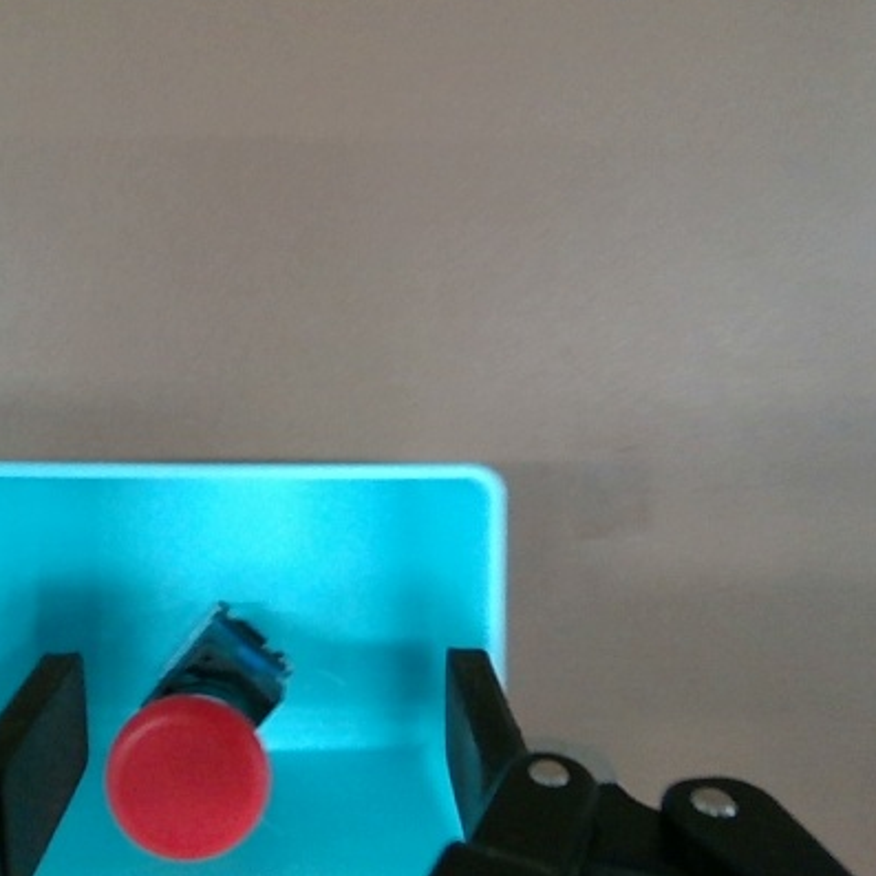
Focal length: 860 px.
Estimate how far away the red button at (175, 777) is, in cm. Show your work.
Physical size ≈ 3.7 cm
Opposite edges: (107, 777), (270, 777)
Apparent size = 270 − 107 = 163 px
Depth = focal length × physical size / apparent size = 860 × 3.7 / 163 = 19.5 cm
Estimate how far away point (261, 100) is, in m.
0.276
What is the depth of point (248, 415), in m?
0.275
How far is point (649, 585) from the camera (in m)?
0.277
